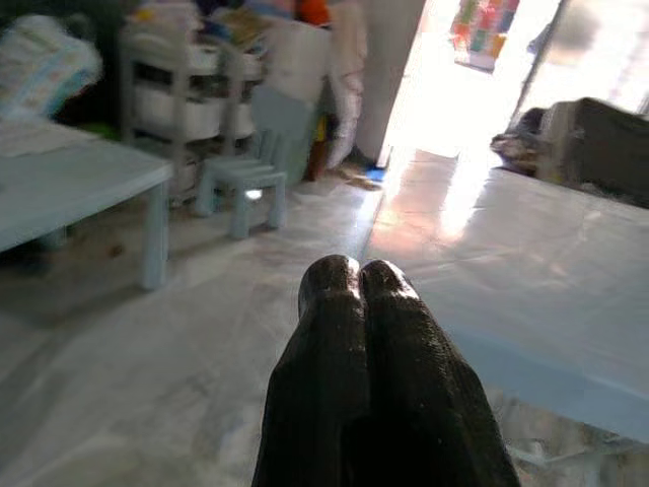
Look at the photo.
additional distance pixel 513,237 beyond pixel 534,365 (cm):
23.2
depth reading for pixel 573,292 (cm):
41.8
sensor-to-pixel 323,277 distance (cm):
8.0
